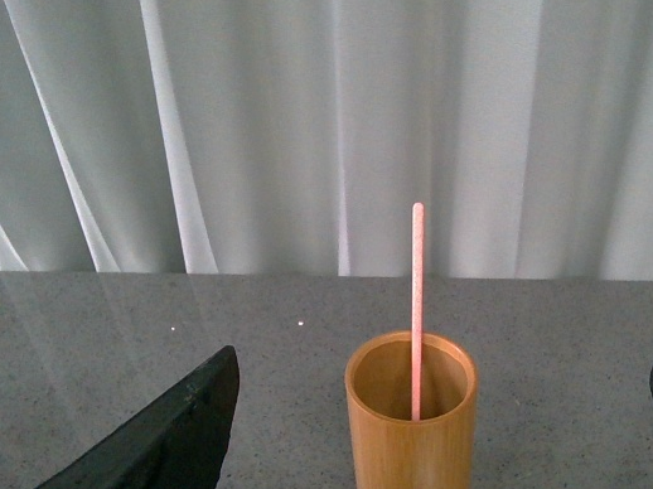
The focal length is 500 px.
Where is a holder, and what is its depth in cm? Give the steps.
Position in the image: (412, 440)
Endpoints: (352, 437), (472, 437)
Span in pixels = 472 − 352 = 120 px
Real span ≈ 7.5 cm
Depth = focal length × real span ÷ span in pixels = 500 × 7.5 ÷ 120 = 31.2 cm
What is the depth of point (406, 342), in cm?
34.5
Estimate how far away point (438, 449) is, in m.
0.29
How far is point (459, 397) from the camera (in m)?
0.33
